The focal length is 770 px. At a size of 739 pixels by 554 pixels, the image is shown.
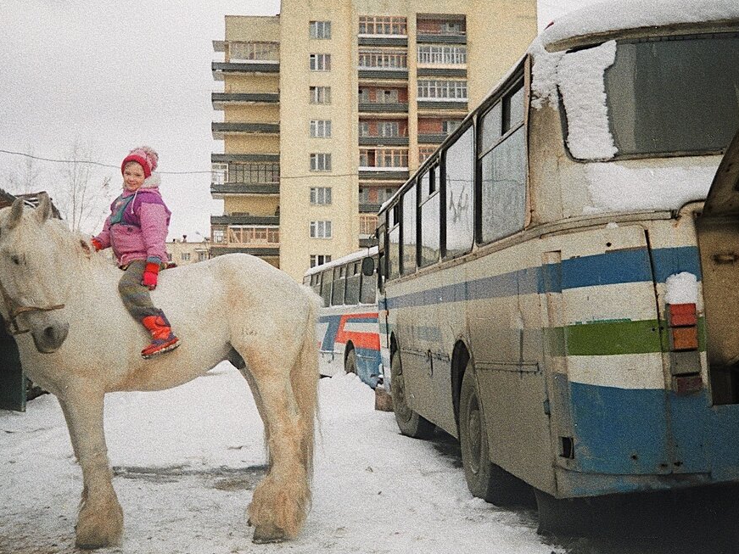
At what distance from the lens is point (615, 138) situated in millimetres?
4324

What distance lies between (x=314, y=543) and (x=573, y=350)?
2.18 m

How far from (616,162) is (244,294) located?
9.02 ft

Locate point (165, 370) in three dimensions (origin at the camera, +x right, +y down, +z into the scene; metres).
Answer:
(-1.42, 0.65, 5.36)

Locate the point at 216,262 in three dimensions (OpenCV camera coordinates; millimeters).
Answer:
(-1149, -109, 5776)

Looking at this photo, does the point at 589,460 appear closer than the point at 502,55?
Yes

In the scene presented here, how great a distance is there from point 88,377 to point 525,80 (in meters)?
3.35

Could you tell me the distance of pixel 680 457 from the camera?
3.97 metres

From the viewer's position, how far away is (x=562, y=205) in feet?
14.1

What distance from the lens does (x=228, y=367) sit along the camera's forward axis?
87.6ft

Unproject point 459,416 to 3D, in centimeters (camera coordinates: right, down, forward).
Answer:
(78, 122, 677)

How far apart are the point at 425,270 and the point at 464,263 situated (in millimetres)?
1907

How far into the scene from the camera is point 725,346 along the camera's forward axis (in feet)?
13.8

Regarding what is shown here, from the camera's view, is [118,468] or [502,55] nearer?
[118,468]

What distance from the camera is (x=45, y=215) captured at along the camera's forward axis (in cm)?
488

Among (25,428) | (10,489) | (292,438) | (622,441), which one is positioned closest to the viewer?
(622,441)

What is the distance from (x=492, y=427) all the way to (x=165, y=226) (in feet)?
8.91

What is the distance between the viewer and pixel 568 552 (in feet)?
15.3

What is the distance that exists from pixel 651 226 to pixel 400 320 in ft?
19.7

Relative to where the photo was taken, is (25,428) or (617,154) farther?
(25,428)

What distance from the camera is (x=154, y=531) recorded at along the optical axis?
5.28 m

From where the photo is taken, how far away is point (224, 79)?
181 feet

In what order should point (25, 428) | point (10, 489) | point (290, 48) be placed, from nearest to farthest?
1. point (10, 489)
2. point (25, 428)
3. point (290, 48)
